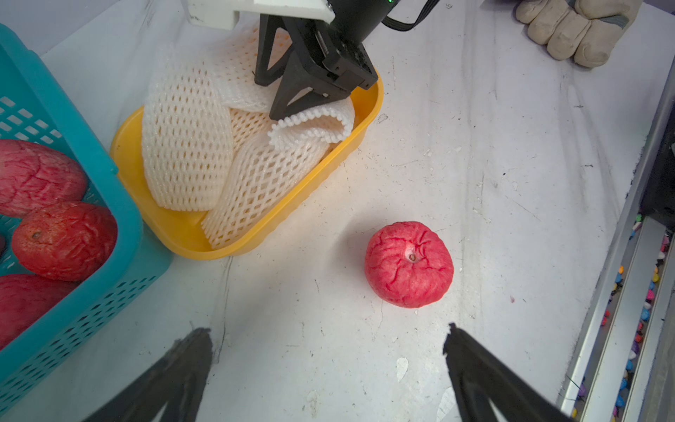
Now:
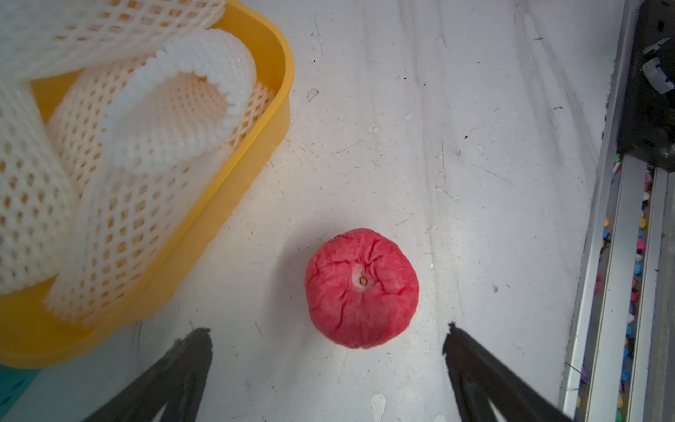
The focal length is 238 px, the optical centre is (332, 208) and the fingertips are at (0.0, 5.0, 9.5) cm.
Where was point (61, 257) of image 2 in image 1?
[213, 199]
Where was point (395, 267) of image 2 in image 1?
[438, 251]
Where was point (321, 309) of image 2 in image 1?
[381, 267]
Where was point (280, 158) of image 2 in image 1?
[351, 161]
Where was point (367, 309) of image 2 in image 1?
[415, 274]
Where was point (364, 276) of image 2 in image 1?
[414, 253]
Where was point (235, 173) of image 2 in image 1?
[328, 165]
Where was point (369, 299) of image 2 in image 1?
[417, 268]
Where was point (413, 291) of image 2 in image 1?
[450, 272]
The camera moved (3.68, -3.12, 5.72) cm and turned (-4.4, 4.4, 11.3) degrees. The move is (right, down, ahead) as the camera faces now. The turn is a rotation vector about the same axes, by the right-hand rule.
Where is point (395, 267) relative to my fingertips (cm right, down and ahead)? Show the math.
Match in image 1: (438, 251)
Lens distortion: small
With the camera's turn undone = (438, 251) rotated by (4.4, -4.4, -11.3) degrees = (420, 212)
Shift in y = 212 - 267 = -55 px
Pixels from centre = 212 - 208 = 4 px
Depth = (focal length × move down - pixels from centre × move ahead) / shift = (238 × (-3.12) - 4 × 5.72) / (-55) = (-742.56 - 22.88) / (-55) = -765.44 / (-55) = 13.9 cm
Right of the camera = (x - centre x) × depth / focal length = (395 - 332) × 13.9 / 238 = 3.7 cm
Down from the camera = (y - centre y) × depth / focal length = (267 - 208) × 13.9 / 238 = 3.4 cm
Offset = (right, down, depth) - fingertips = (3.7, 3.4, 13.9) - (0.0, 5.0, 9.5) = (3.7, -1.6, 4.4) cm
Is that point where the fingertips would close? no
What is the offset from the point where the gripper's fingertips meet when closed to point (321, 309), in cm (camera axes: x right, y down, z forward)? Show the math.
Match in image 1: (381, 267)
Lens distortion: small
With the camera's turn undone = (381, 267) rotated by (4.4, -4.4, -11.3) degrees = (370, 239)
Shift in y = 239 - 309 = -70 px
Pixels from centre = 239 - 208 = 31 px
Depth = (focal length × move down - pixels from centre × move ahead) / shift = (238 × (-3.12) - 31 × 5.72) / (-70) = (-742.56 - 177.32) / (-70) = -919.88 / (-70) = 13.1 cm
Right of the camera ≈ -0.6 cm
Down from the camera ≈ 5.2 cm
Offset = (right, down, depth) - fingertips = (-0.6, 5.2, 13.1) - (0.0, 5.0, 9.5) = (-0.6, 0.2, 3.6) cm
Is that point where the fingertips would close? no
